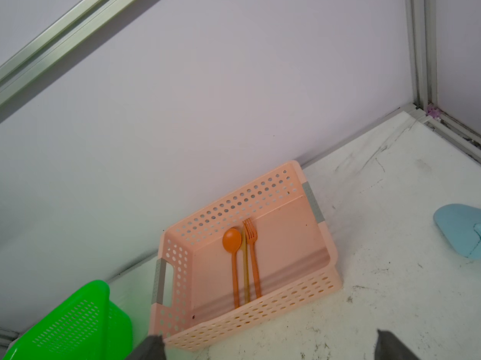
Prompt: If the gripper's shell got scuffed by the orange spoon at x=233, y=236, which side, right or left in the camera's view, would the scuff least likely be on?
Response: right

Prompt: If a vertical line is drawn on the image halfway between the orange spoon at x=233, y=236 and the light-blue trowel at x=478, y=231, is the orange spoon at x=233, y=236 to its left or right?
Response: left

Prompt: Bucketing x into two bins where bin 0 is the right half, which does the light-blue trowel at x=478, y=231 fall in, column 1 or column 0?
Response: column 0

